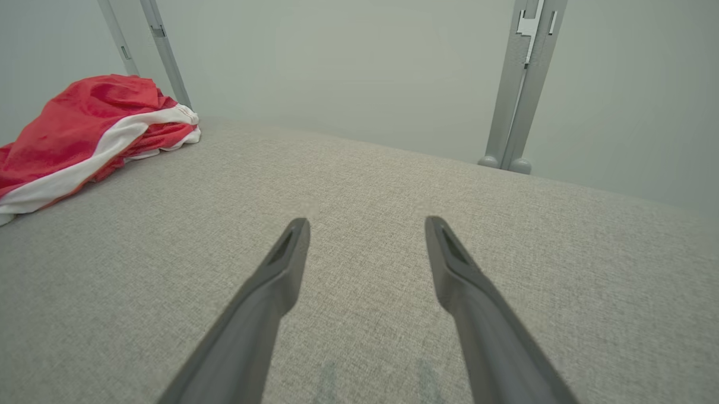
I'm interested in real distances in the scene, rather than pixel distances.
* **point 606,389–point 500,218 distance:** 11.9 cm
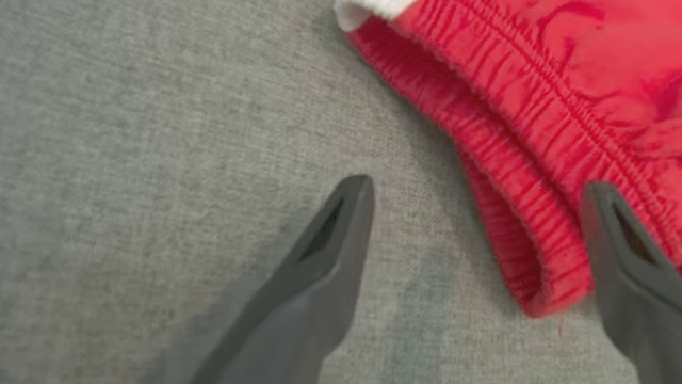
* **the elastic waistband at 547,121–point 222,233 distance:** 7.4 cm
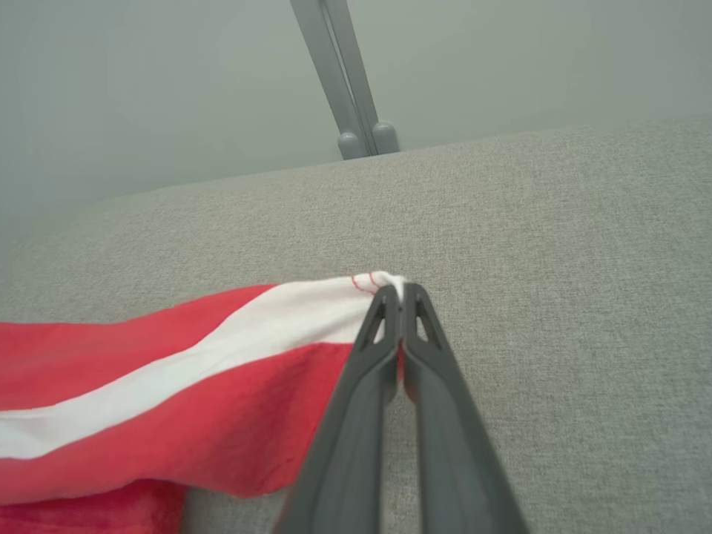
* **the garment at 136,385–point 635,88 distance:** 65.4 cm
